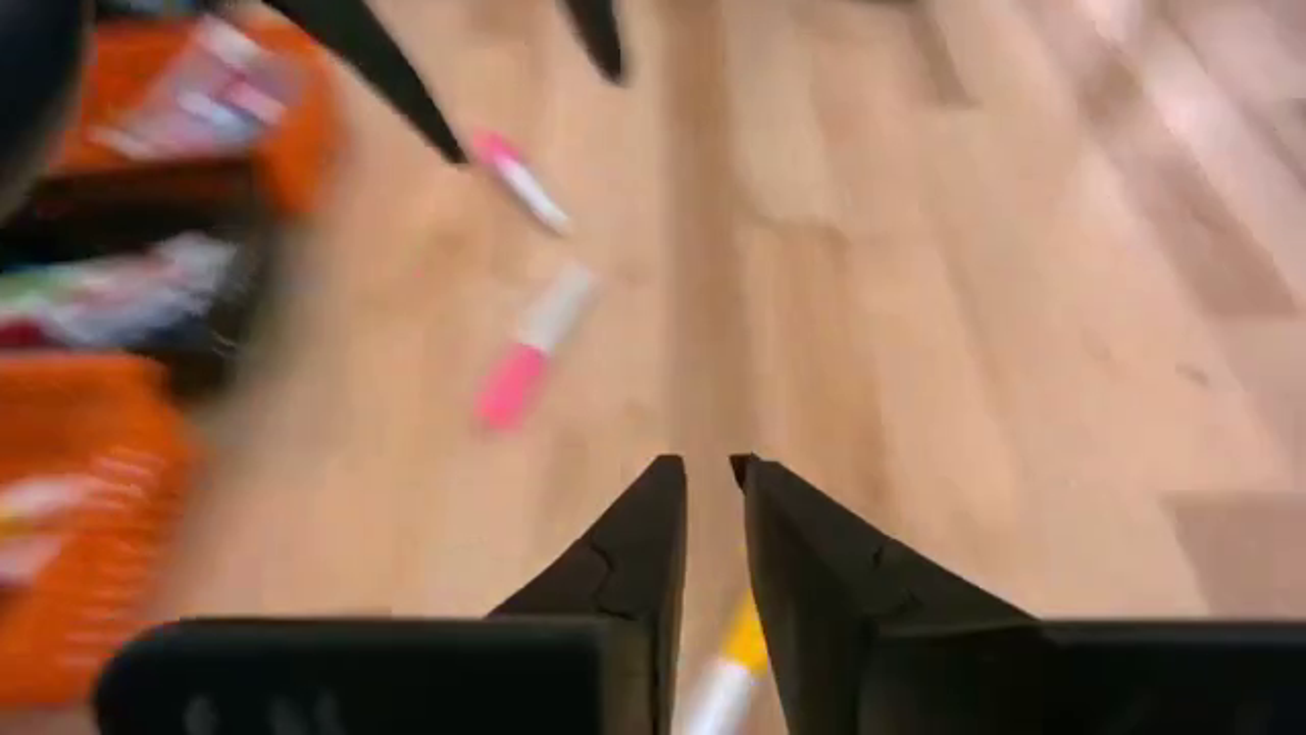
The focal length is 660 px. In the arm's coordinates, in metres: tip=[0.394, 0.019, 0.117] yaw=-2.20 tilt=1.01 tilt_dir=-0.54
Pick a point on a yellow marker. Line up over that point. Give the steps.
Yellow marker: pixel (723, 701)
Going straight down, the gripper lands at: (748, 675)
Offset right in the picture ≈ -0.008 m
Offset up in the picture ≈ -0.007 m
Picture right, in the arm's axes = (cos(yaw), sin(yaw)) = (cos(-2.20), sin(-2.20)) = (-0.589, -0.808)
Picture up, in the arm's axes = (-sin(yaw), cos(yaw)) = (0.808, -0.589)
Move = offset right × picture right + offset up × picture up = -0.008 × (-0.589, -0.808) + (-0.007) × (0.808, -0.589) = (-0.001, 0.011) m
Goal = tip + move = (0.394, 0.019) + (-0.001, 0.011) = (0.393, 0.030) m
Distance to move = √((-0.001)² + 0.011²) = 0.011 m
Lined up before moving (within 0.02 m)? 0.011 < 0.02, so yes
